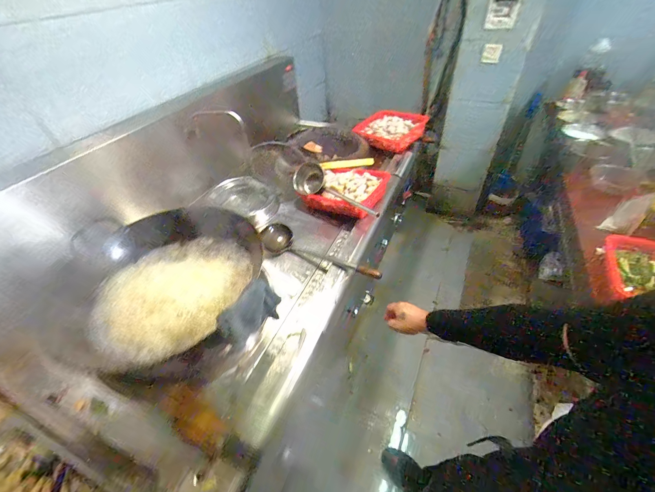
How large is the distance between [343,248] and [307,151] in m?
0.747

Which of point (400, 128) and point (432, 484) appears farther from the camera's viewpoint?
point (400, 128)

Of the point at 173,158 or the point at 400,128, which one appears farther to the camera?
the point at 400,128

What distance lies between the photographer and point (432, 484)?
65.8 cm

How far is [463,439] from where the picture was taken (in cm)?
127.9

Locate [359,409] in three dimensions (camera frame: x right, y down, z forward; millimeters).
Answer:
(155, 791, 1386)

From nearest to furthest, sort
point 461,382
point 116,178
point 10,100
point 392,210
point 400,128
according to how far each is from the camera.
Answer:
point 10,100 < point 116,178 < point 461,382 < point 400,128 < point 392,210

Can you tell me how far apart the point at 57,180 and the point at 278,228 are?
0.667m

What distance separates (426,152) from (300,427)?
1.552 m

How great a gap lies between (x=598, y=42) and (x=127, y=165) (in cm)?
256.7

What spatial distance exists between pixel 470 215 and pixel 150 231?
198.4 centimetres

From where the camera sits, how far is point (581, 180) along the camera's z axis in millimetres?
1288

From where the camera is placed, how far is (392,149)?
1537 mm

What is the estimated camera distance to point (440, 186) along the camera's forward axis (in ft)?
6.173

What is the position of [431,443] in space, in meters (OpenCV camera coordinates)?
(0.465, 0.883, 1.280)

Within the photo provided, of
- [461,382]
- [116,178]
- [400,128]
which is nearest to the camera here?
[116,178]

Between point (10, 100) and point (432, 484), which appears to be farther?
point (10, 100)

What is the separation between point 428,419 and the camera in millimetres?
1335

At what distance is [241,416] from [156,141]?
3.502 ft

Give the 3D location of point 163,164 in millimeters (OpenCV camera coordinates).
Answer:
(-692, -342, 1204)

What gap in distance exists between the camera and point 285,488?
1.191 metres

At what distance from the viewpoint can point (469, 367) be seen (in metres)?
1.365

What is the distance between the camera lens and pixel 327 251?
105.4cm
